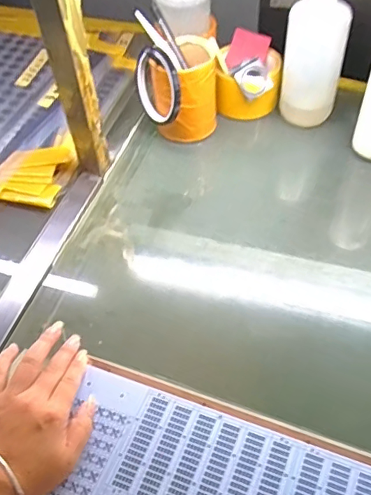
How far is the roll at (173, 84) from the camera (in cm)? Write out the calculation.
Endpoints: (149, 46), (165, 125)
True size ≈ 10.3 cm
Size in pixels = sqrt((165 - 149)^2 + (125 - 46)^2) = 81 px
Focal length ≈ 490 px
Distance from the camera = focal length * true size / size in pixels = 490 * 10.3 / 81 = 62.3 cm
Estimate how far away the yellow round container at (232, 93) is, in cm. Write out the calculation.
Endpoints: (270, 48), (270, 113)
True size ≈ 9.4 cm
Size in pixels = 113 - 48 = 65 px
Distance from the camera = focal length * true size / size in pixels = 490 * 9.4 / 65 = 70.9 cm
